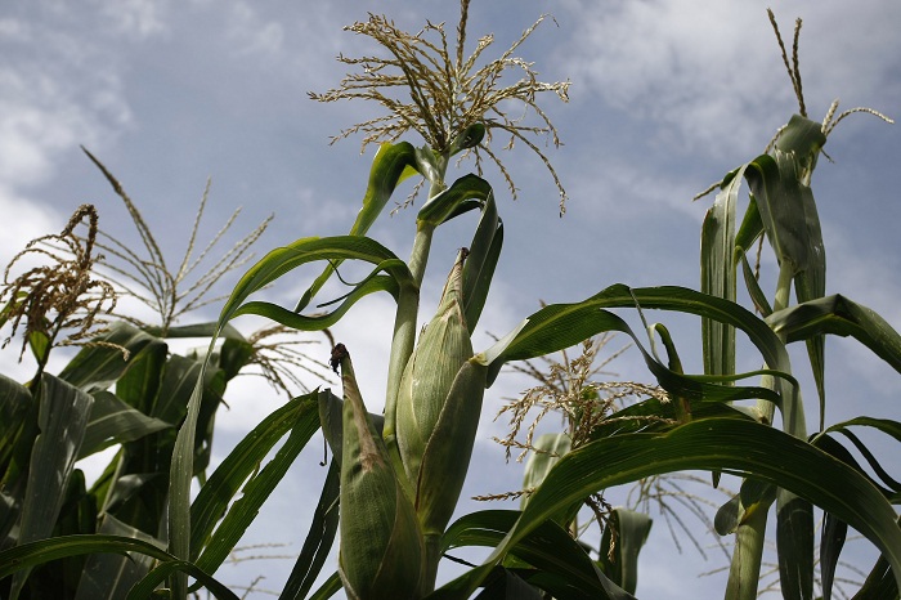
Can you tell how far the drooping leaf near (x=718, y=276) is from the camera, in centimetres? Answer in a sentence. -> The camera sees the drooping leaf near (x=718, y=276) at a depth of 143.1 cm.
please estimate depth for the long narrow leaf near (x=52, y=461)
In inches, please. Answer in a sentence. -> From the lens, the long narrow leaf near (x=52, y=461) is about 62.1 in away.
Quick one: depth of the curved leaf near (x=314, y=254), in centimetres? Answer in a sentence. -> Along the camera's viewing axis, the curved leaf near (x=314, y=254) is 134.0 cm out.
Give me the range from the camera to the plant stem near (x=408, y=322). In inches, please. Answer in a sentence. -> The estimated depth of the plant stem near (x=408, y=322) from the camera is 51.5 in.
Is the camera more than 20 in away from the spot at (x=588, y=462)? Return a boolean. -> True
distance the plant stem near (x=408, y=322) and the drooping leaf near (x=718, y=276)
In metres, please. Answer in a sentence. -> In the real scene, the plant stem near (x=408, y=322) and the drooping leaf near (x=718, y=276) are separated by 0.328 m, point to point.
